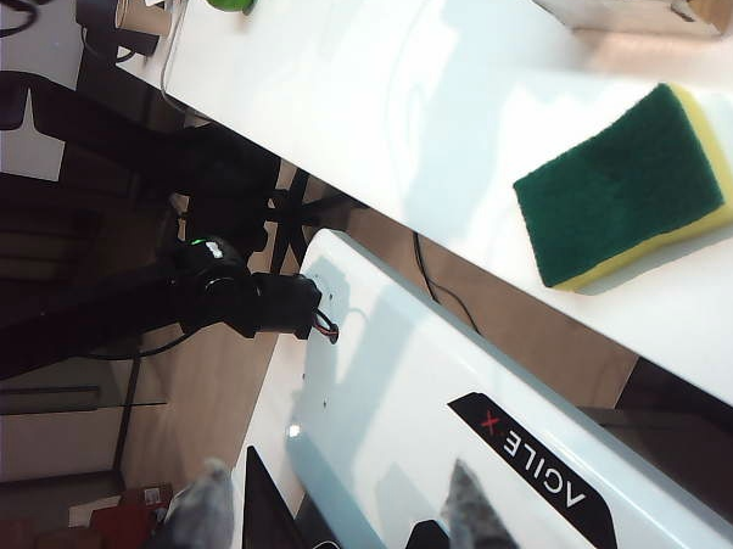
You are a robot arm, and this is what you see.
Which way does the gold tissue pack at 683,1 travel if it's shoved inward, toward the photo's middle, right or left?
left
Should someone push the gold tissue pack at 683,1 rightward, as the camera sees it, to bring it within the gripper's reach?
no
